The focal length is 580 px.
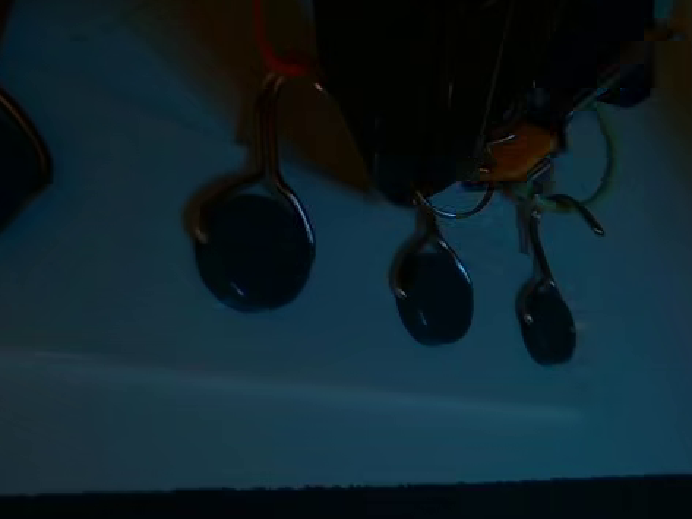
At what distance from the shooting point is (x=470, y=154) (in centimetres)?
8.7

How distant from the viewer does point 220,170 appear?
0.106 meters

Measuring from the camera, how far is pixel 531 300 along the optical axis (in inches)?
6.23

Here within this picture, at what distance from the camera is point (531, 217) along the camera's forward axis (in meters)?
0.171
